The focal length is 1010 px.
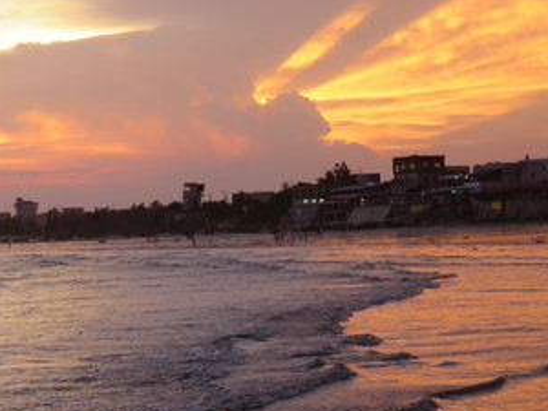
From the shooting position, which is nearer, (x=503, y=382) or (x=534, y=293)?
(x=503, y=382)

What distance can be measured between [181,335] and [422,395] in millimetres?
10226

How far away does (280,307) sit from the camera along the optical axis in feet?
103

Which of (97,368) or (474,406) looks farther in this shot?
(97,368)

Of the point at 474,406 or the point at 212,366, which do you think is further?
the point at 212,366

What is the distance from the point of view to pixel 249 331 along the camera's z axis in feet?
78.7

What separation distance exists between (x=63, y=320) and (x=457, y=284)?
17.0 metres

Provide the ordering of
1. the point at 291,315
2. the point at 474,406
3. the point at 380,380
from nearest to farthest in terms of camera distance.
the point at 474,406 → the point at 380,380 → the point at 291,315

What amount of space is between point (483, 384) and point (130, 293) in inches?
1086

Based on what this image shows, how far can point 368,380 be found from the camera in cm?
1600

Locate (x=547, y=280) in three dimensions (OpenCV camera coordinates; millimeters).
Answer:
(9914, 2811, 38940)

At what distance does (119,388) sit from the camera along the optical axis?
51.0 ft

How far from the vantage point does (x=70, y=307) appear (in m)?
33.7

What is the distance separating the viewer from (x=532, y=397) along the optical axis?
1391 centimetres

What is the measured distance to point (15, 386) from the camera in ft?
52.0

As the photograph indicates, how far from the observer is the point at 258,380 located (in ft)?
52.9

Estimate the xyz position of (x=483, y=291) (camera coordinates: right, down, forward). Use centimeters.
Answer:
(685, 290, 3485)

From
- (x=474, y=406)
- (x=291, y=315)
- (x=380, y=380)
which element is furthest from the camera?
(x=291, y=315)

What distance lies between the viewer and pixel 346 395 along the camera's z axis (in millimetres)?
14584

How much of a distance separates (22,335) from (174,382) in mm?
9948

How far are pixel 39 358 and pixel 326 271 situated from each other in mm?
36498

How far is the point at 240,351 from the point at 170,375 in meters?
3.51

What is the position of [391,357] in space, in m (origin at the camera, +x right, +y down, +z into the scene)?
(2.10, 2.77, 18.72)
